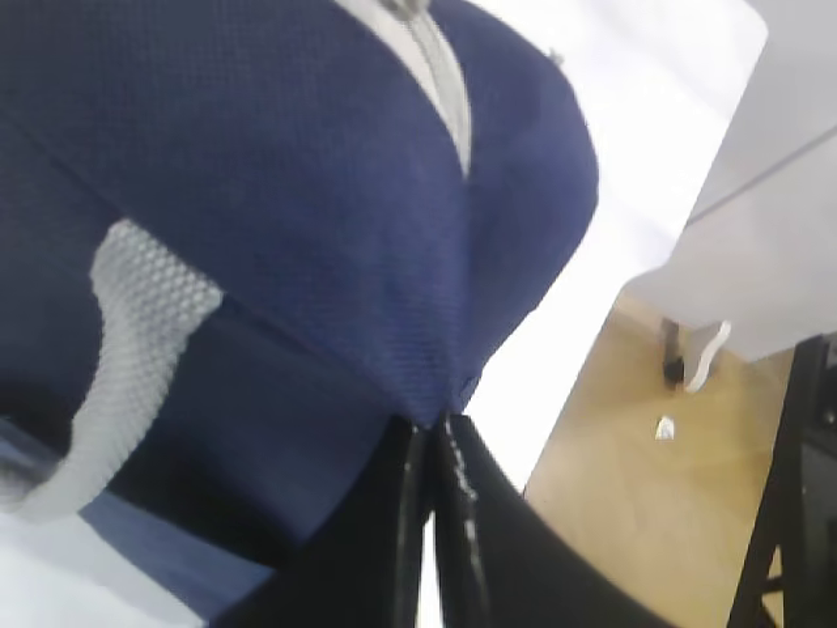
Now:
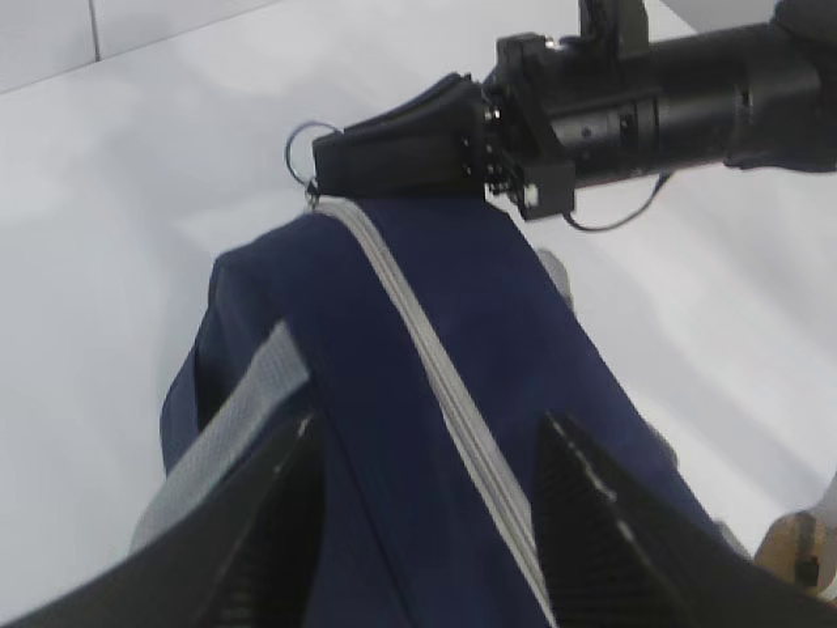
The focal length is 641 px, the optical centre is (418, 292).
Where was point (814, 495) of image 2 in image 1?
[663, 254]
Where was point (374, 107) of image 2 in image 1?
out of view
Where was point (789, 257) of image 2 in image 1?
[627, 28]
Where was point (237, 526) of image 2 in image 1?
on the gripper
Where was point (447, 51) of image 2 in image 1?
out of view
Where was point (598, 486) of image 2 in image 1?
on the gripper
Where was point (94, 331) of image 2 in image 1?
out of view
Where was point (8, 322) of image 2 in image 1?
out of view
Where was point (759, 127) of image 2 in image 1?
out of view
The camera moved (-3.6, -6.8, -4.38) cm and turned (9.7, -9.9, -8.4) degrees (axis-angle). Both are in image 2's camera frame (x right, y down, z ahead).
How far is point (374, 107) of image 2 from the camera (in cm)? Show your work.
Match in image 1: out of view, so can't triangulate
Depth by eye ≈ 54.6 cm
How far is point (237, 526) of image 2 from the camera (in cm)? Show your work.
Match in image 1: it moves with the camera, so can't triangulate
Depth by eye ≈ 7.9 cm
